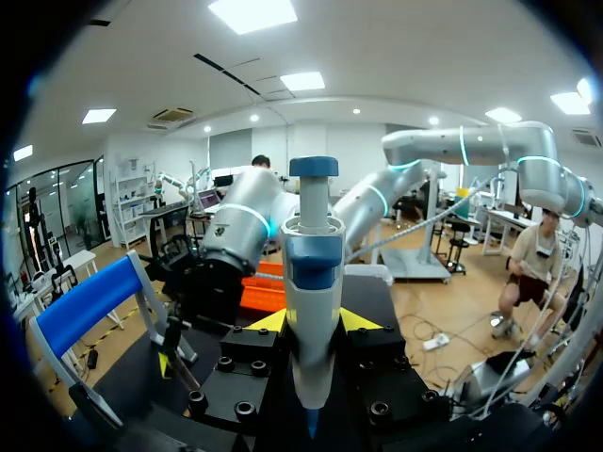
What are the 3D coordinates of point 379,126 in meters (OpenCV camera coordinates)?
(1.796, -2.880, 4.508)

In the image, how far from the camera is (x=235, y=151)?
17.564ft

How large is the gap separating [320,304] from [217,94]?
3.761 m

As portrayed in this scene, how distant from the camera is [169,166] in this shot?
4.111 meters

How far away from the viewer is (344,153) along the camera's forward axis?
4.868 metres

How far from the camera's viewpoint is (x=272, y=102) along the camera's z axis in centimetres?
320.6

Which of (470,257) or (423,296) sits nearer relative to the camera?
(423,296)

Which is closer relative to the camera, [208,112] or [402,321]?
[402,321]

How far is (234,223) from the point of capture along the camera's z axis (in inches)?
10.60

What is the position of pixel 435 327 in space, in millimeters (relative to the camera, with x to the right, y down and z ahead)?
(1042, 768, 1309)

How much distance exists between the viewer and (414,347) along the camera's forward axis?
3.785 ft

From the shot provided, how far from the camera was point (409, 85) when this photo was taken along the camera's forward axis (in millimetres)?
2163

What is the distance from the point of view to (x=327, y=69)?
2.025 m

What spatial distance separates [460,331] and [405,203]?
3.446m

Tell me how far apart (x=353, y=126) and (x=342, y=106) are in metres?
1.252

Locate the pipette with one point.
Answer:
(311, 283)

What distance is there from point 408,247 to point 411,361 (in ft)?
7.392

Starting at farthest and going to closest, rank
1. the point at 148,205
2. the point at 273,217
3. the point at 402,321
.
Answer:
the point at 148,205
the point at 402,321
the point at 273,217
